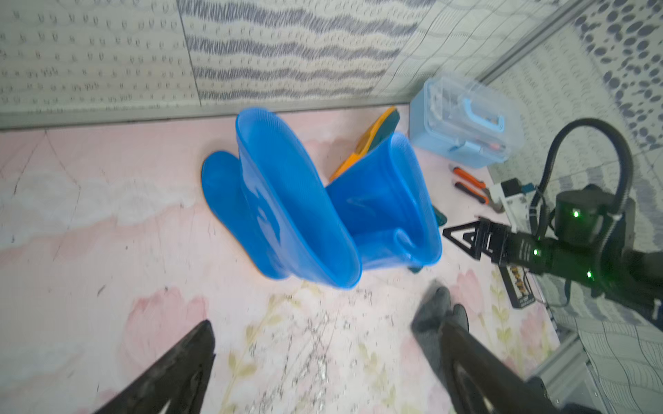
Seen from the camera, the orange sole seen at (366, 142) lies at a depth of 488 mm.
The actual distance between the grey cloth seen at (432, 304) and the orange sole seen at (366, 142) is close to 353 mm.
The image puts the desk seen at (89, 222) at a depth of 358 mm.
The grey cloth seen at (432, 304) is at a depth of 499 mm.
